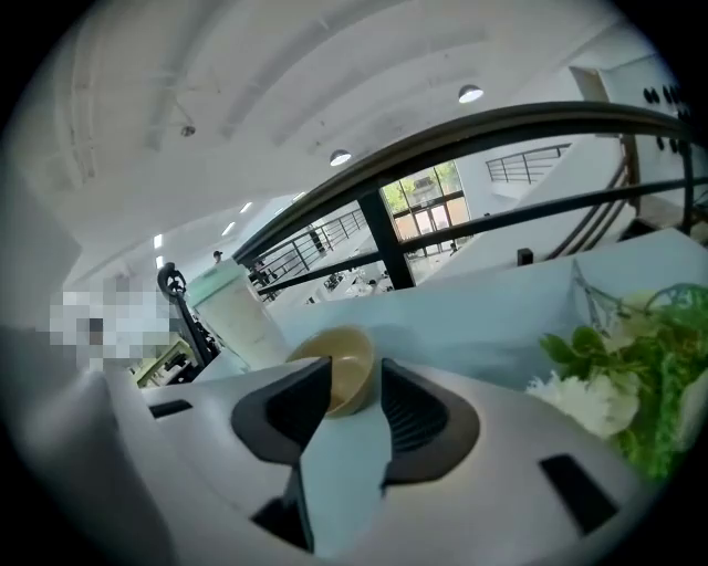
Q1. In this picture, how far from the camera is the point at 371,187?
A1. Approx. 35.4 cm

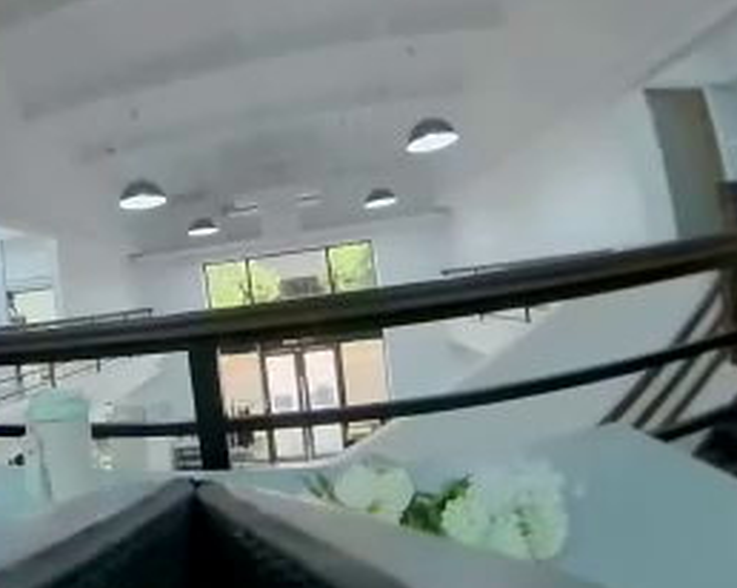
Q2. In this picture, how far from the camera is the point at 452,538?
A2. Approx. 37.9 cm

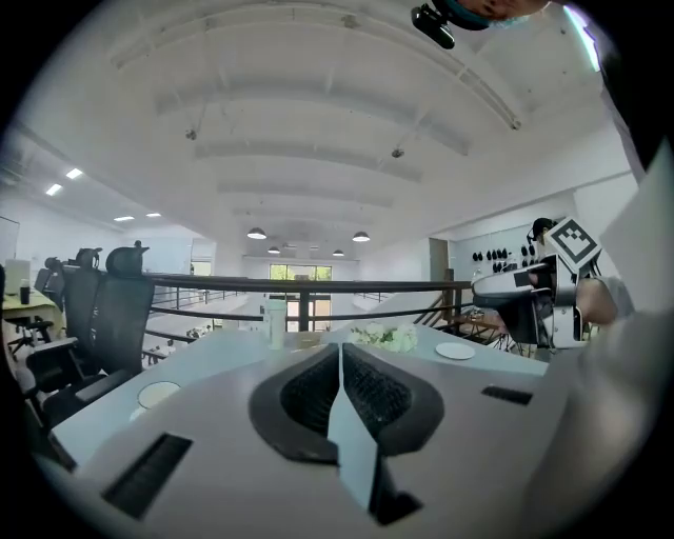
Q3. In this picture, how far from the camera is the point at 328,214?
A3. Approx. 530.4 cm

